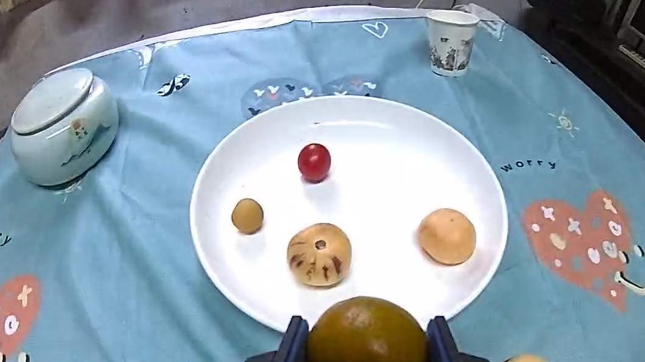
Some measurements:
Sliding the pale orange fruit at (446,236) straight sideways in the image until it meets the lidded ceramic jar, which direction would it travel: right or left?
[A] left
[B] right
A

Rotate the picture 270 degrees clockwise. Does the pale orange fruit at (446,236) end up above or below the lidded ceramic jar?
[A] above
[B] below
A

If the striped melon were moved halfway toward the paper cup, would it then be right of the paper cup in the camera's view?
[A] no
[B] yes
A

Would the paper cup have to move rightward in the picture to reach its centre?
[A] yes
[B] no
B

